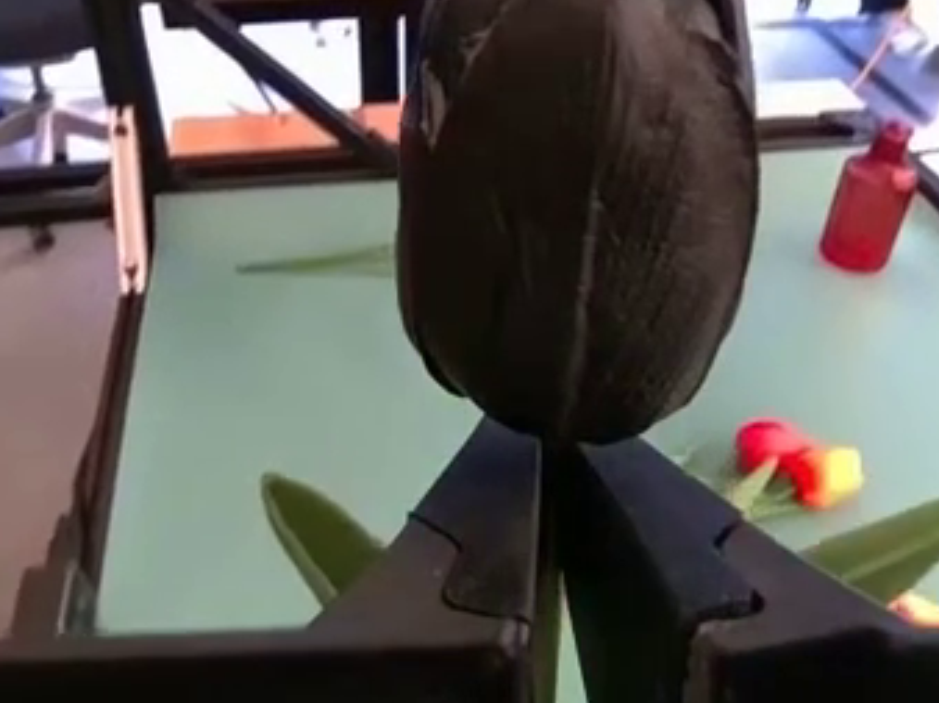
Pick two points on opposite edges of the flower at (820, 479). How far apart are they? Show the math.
True span ≈ 4.6 cm
Opposite edges: (787, 479), (862, 479)
Span in pixels = 862 - 787 = 75 px
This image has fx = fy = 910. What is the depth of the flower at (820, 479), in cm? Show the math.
Depth = focal length × true span / span in pixels = 910 × 4.6 / 75 = 55.8 cm
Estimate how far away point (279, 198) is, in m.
0.82
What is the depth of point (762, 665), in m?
0.05
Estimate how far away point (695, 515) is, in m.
0.07
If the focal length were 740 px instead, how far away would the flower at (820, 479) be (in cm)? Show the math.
Depth = focal length × true span / span in pixels = 740 × 4.6 / 75 = 45.4 cm
